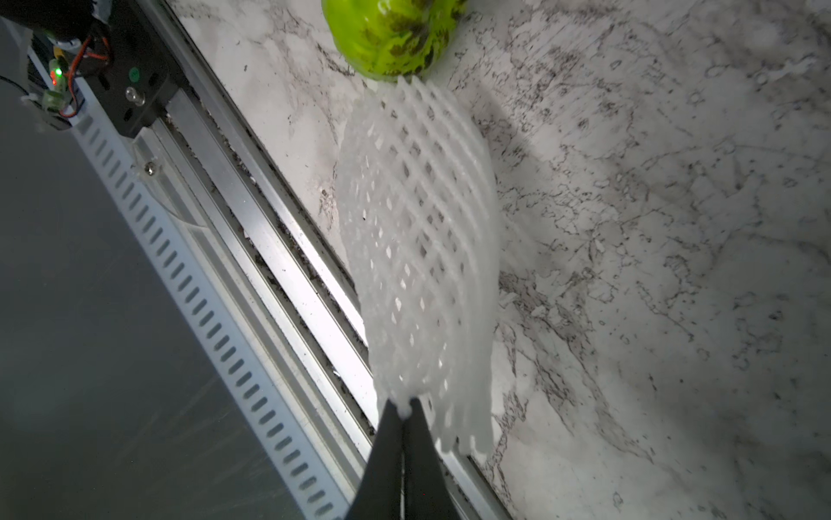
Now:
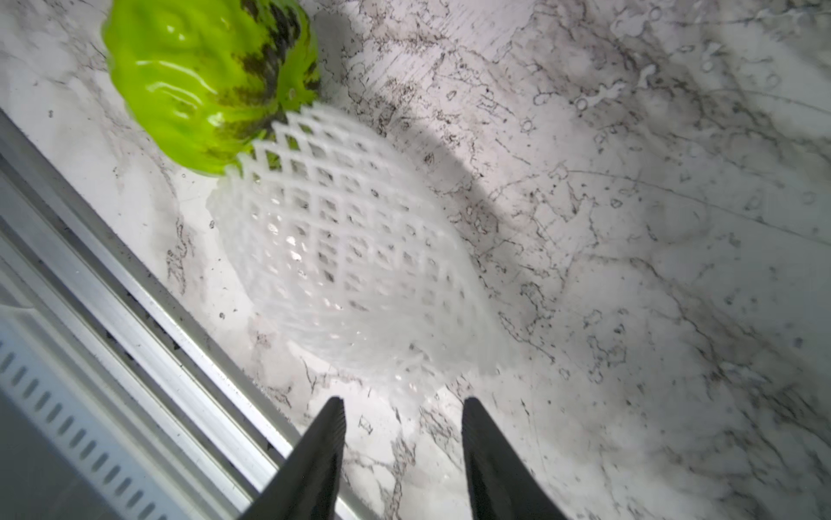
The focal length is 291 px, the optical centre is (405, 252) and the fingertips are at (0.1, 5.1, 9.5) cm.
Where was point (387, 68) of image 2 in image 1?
[552, 37]
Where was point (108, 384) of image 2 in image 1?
[254, 300]
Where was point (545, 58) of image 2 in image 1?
[725, 31]
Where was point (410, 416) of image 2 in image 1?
[526, 372]
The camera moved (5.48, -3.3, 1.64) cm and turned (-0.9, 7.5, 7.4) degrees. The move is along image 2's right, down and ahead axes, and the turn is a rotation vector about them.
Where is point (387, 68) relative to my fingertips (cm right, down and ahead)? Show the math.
Same point in image 1: (552, 37)
Lens distortion: small
Without the rotation = (552, 37) rotated by (0.9, -7.5, -7.4) degrees = (481, 26)
Shift in x = 481 - 387 = 94 px
Pixels from centre = 481 - 405 = 76 px
Depth = (focal length * move right - pixels from centre * move ahead) / shift = (291 * 5.48 - 76 * 1.64) / 94 = (1594.68 - 124.64) / 94 = 1470.04 / 94 = 15.6 cm
Right of the camera ≈ -0.9 cm
Down from the camera ≈ -9.2 cm
Offset = (right, down, depth) - fingertips = (-0.9, -9.2, 15.6) - (0.1, 5.1, 9.5) = (-1.0, -14.3, 6.1) cm
Between the fingers? no
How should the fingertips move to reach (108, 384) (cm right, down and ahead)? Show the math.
Same point in image 1: (254, 300)
Lens distortion: small
Without the rotation = (254, 300) rotated by (0.9, -7.5, -7.4) degrees = (211, 322)
Shift in x = 211 - 108 = 103 px
Pixels from centre = 211 - 405 = -194 px
Depth = (focal length * move right - pixels from centre * move ahead) / shift = (291 * 5.48 - (-194) * 1.64) / 103 = (1594.68 - (-318.16)) / 103 = 1912.84 / 103 = 18.6 cm
Right of the camera ≈ -19.0 cm
Down from the camera ≈ 7.8 cm
Offset = (right, down, depth) - fingertips = (-19.0, 7.8, 18.6) - (0.1, 5.1, 9.5) = (-19.1, 2.7, 9.1) cm
Between the fingers? no
